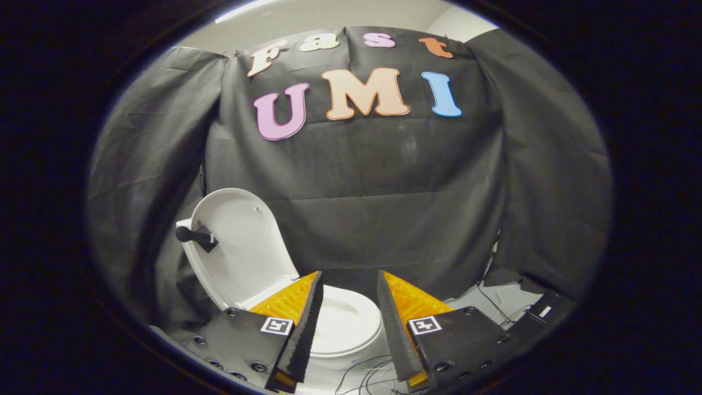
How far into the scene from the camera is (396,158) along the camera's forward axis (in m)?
0.68

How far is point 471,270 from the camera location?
0.74 metres

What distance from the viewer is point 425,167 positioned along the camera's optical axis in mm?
686

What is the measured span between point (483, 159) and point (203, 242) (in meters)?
1.10

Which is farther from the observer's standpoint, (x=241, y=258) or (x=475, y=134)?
(x=475, y=134)

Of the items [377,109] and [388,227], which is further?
[388,227]

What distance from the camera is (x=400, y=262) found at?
30.39 inches

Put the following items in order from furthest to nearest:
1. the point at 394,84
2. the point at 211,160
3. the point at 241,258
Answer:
1. the point at 211,160
2. the point at 394,84
3. the point at 241,258

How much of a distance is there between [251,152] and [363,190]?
1.865ft

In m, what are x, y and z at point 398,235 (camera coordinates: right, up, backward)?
(0.192, -0.154, -0.755)

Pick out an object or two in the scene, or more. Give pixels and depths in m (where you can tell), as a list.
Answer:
- toilet lid (241, 247): 0.485 m
- pale floor (482, 307): 0.596 m
- black cloth wall (384, 186): 0.722 m
- dark knob-like handle (193, 235)

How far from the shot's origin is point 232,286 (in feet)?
1.34

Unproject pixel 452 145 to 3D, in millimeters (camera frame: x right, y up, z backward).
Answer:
(419, 290, -649)

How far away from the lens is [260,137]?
2.298 ft

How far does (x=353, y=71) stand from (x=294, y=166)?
0.56 metres

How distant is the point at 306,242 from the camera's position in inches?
30.60

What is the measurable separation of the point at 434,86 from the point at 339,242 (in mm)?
918

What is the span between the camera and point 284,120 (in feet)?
2.19
